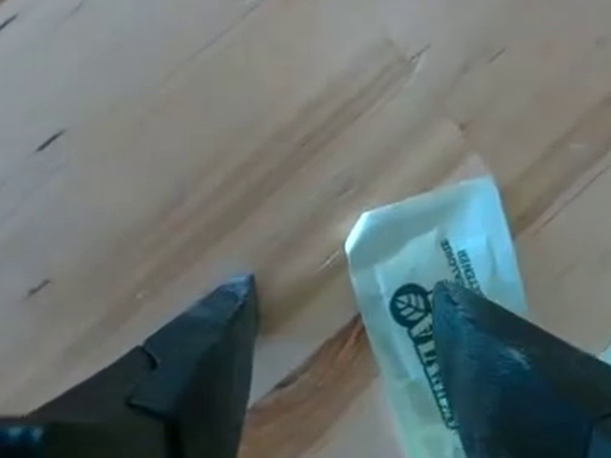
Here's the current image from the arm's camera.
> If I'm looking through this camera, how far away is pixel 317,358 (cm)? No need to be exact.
10 cm.
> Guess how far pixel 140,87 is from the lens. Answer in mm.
93 mm.
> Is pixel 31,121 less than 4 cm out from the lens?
No.
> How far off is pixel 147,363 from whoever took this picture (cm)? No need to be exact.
7 cm.
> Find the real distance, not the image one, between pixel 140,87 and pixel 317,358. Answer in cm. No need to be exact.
6 cm.
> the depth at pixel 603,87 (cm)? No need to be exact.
10 cm.
